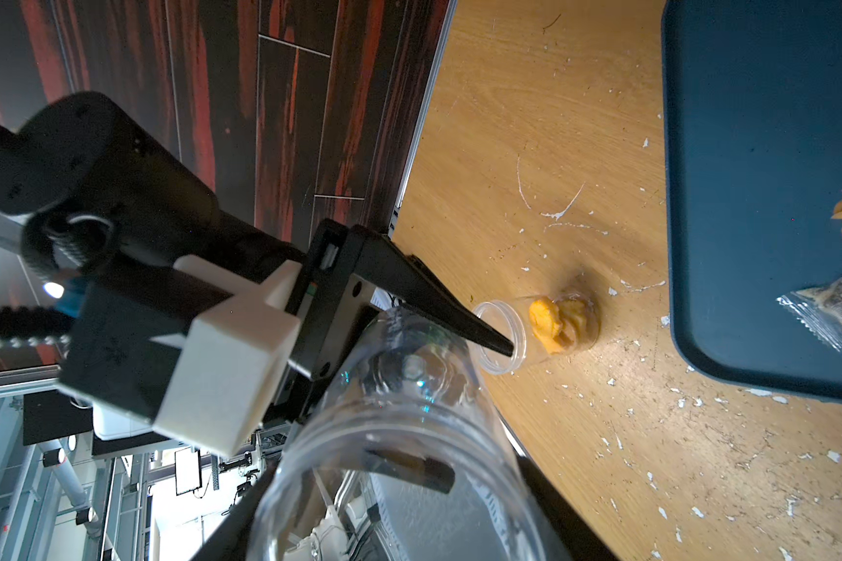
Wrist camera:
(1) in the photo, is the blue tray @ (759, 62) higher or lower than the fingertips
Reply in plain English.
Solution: In the photo, the blue tray @ (759, 62) appears higher than the fingertips.
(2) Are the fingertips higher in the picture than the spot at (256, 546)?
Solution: Yes.
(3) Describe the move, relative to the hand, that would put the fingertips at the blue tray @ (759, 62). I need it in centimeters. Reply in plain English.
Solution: The fingertips need to go 25.7 centimetres to the right, 12.0 centimetres up and 21.3 centimetres forward.
